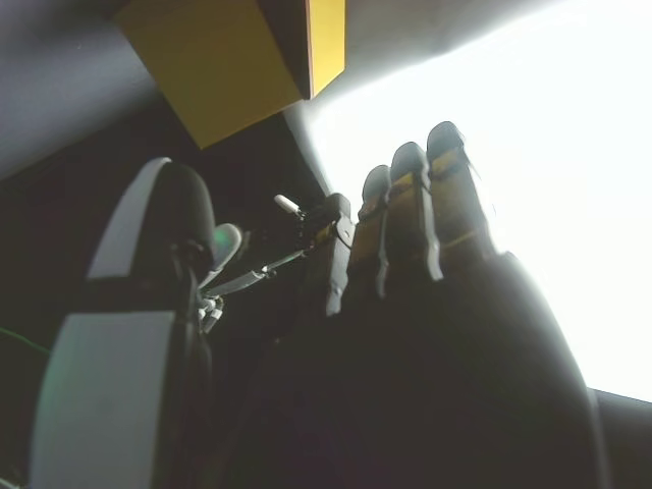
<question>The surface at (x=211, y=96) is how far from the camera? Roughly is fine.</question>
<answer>Roughly 9 inches</answer>
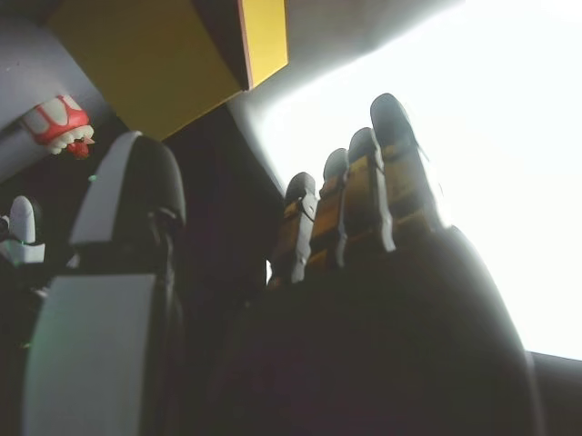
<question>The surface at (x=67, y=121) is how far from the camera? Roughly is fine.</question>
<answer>Roughly 13 inches</answer>
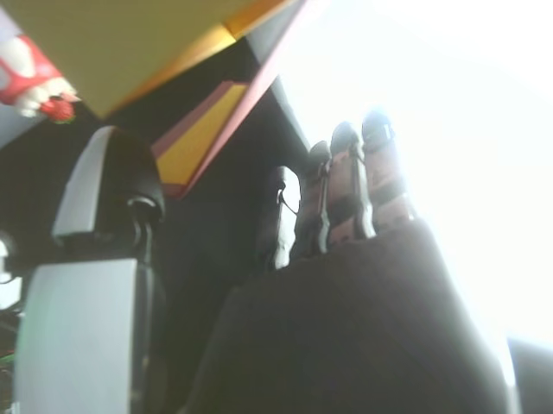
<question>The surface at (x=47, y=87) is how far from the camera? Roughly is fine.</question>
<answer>Roughly 9 inches</answer>
